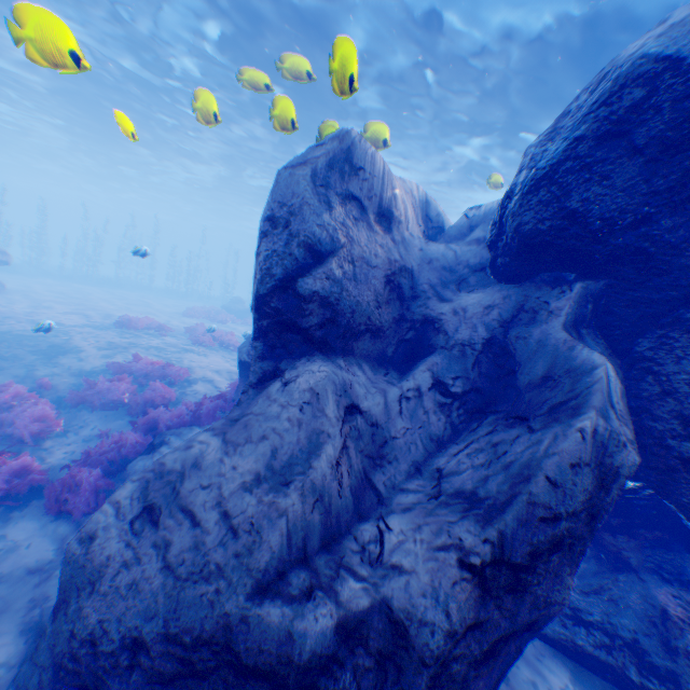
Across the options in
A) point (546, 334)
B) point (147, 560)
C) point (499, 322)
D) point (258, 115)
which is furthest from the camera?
point (258, 115)

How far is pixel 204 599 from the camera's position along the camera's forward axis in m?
3.64

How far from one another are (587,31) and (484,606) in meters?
14.7

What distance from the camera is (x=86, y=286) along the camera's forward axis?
32.7 metres

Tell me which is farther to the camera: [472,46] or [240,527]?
[472,46]

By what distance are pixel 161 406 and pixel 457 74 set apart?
15.5 m

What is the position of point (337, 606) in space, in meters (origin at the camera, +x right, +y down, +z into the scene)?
(-0.07, 2.67, 3.52)

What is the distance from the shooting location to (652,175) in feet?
13.5

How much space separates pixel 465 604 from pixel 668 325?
14.7 ft

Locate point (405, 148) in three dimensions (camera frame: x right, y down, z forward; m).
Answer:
(3.49, -11.27, 19.77)

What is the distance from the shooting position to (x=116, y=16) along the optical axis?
13555 mm

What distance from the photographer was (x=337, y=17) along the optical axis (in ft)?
37.6

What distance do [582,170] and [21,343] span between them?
17.1 metres

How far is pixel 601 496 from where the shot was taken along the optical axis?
3.92 metres

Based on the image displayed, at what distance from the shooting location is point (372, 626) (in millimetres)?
3545

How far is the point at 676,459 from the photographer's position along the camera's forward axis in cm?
433

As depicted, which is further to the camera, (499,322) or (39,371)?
(39,371)

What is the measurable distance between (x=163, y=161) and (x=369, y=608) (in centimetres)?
3856

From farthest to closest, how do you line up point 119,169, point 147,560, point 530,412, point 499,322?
point 119,169
point 499,322
point 530,412
point 147,560

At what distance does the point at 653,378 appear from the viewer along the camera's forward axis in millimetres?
4699

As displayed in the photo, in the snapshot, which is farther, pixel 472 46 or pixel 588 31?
pixel 472 46

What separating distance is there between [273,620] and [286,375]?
285 cm

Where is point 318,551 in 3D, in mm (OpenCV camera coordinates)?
(-310, 2419, 4043)
